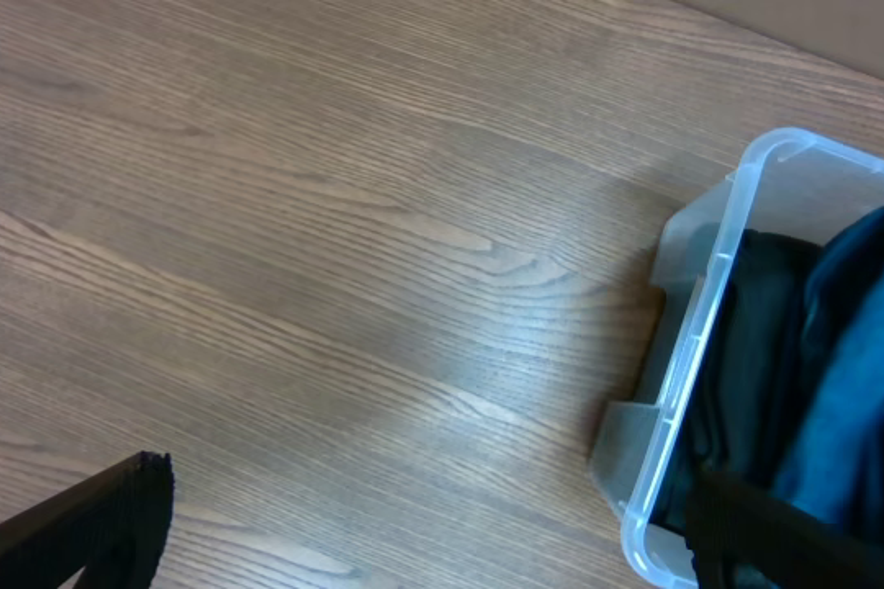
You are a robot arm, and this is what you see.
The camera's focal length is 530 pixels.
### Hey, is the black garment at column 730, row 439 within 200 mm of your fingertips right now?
nope

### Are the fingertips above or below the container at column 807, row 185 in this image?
below

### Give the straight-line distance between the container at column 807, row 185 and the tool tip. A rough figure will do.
370 mm

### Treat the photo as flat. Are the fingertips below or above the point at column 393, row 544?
above

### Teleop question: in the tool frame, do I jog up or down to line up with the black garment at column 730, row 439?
down

